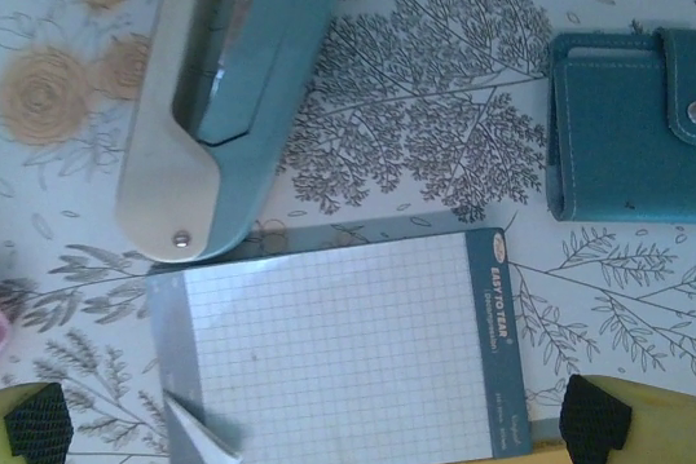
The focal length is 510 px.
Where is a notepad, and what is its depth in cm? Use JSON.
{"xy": [344, 348], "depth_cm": 20.7}
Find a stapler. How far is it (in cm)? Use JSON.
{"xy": [234, 70], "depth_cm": 18.5}
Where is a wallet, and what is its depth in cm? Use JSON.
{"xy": [635, 122], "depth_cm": 20.1}
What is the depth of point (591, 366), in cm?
21.3
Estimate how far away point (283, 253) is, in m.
0.211
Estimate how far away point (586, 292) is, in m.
0.215
